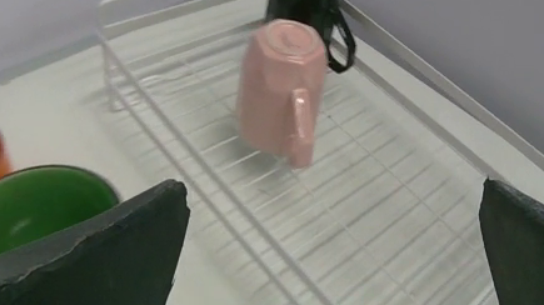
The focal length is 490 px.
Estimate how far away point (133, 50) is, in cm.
59.6
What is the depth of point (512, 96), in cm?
64.7
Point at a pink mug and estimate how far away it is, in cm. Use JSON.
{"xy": [285, 63], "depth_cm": 41.2}
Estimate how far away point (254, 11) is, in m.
0.698
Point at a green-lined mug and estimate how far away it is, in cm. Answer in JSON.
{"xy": [35, 201], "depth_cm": 35.3}
